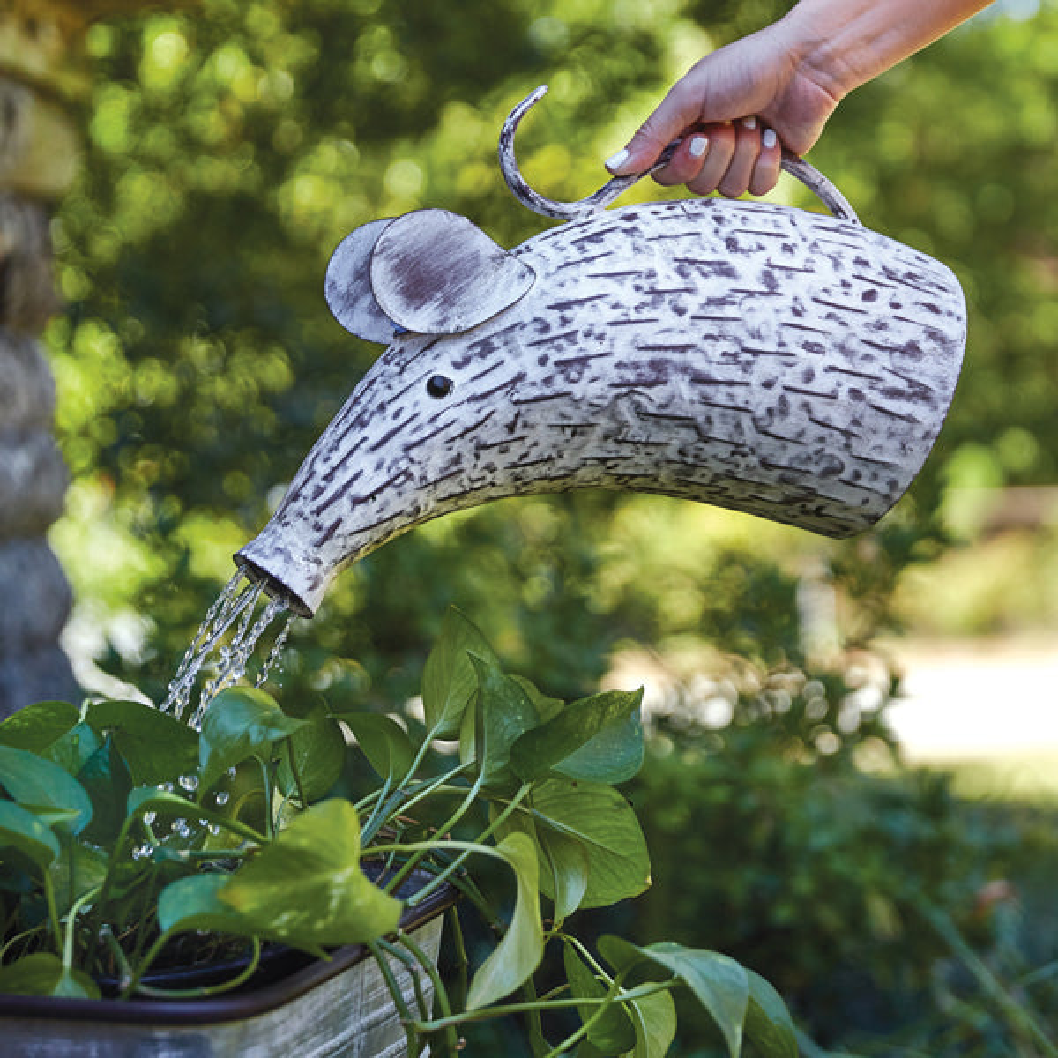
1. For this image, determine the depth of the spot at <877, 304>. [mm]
Looks like 928 millimetres.
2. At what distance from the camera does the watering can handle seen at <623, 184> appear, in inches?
39.7 inches from the camera.
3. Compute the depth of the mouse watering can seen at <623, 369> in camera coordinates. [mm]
903 millimetres or so.
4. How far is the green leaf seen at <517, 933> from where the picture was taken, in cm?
It's 74.9 centimetres away.
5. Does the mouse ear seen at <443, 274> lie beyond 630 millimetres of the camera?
yes
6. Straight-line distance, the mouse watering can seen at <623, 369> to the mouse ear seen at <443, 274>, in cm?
That's roughly 10.1 centimetres.
